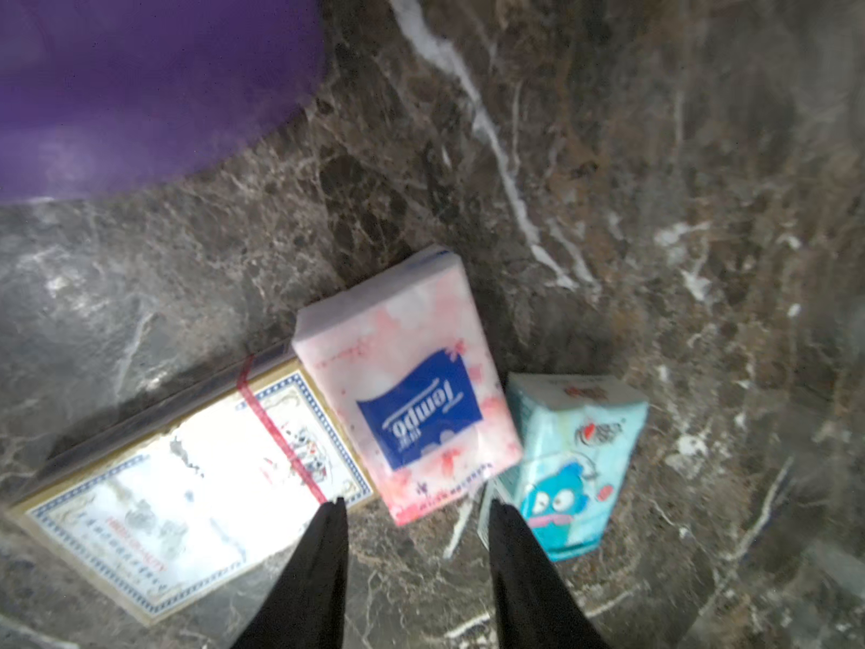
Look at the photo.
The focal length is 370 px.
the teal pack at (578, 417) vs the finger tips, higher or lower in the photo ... Higher.
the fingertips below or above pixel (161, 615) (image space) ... Above.
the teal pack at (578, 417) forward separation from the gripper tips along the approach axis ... 1.6 inches.
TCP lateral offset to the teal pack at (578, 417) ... 2.2 inches to the right.
